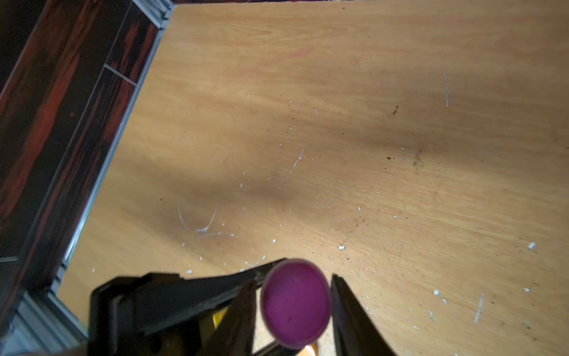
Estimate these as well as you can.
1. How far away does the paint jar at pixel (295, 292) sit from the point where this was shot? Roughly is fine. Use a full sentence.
Measured from the camera, the paint jar at pixel (295, 292) is 93 millimetres away.
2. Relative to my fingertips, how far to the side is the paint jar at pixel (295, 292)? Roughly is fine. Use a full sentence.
The lateral offset of the paint jar at pixel (295, 292) from the gripper fingertips is 3 millimetres right.
